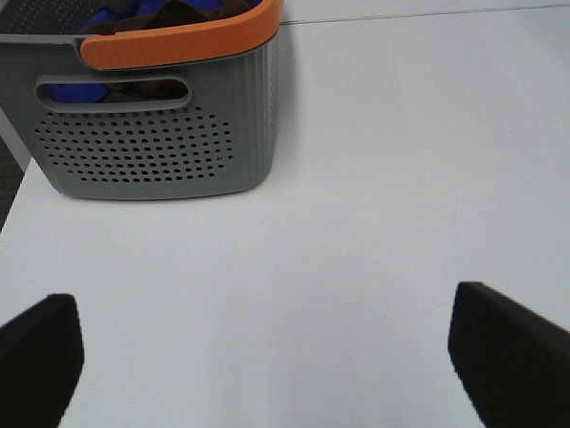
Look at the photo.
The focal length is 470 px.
- From fingertips to the grey basket at (150,155), what's the distance in cm? Round it.
- 33 centimetres
